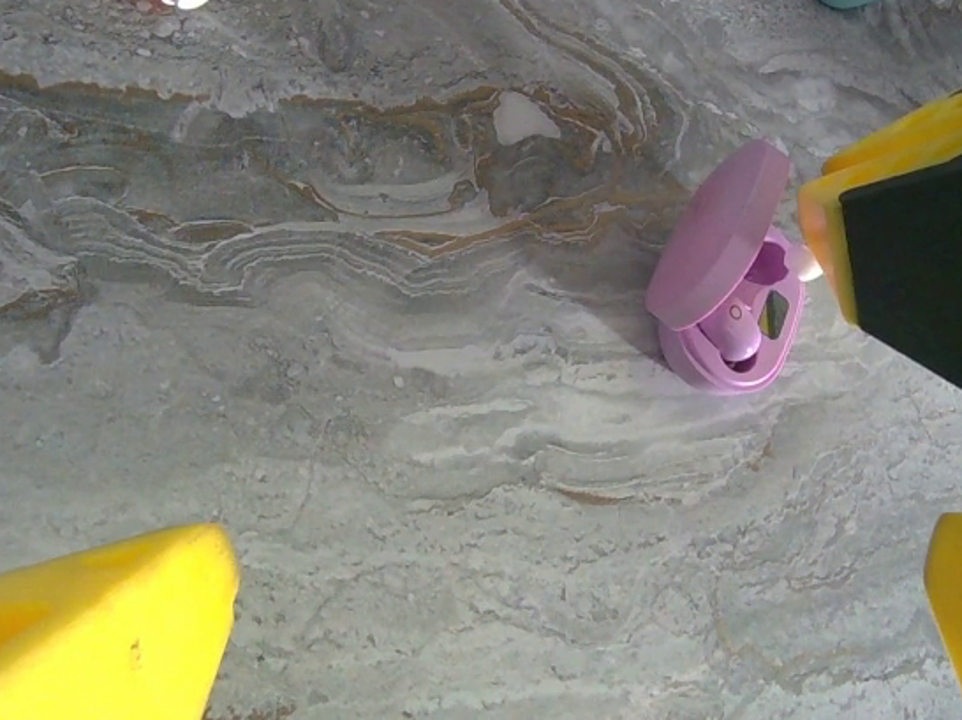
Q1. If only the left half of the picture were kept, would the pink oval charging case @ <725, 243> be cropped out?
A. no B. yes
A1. B.

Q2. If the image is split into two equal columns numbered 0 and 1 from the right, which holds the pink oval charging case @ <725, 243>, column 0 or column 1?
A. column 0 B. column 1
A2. A.

